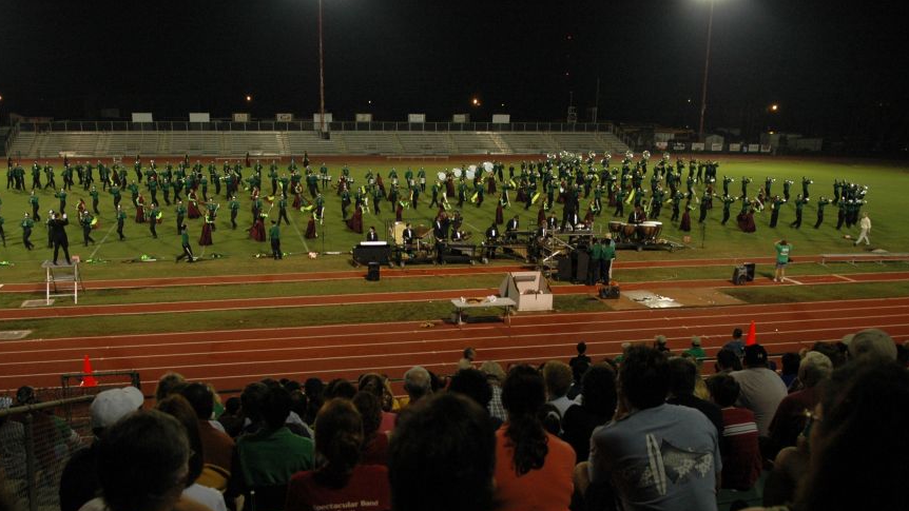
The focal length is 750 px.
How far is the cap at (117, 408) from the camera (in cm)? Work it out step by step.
Edges: (91, 423), (141, 392)
True size ≈ 26.6 cm
Size in pixels = √((141 - 91)² + (423 - 392)²) = 59 px
Distance from the camera = focal length × true size / size in pixels = 750 × 26.6 / 59 = 338.1 cm
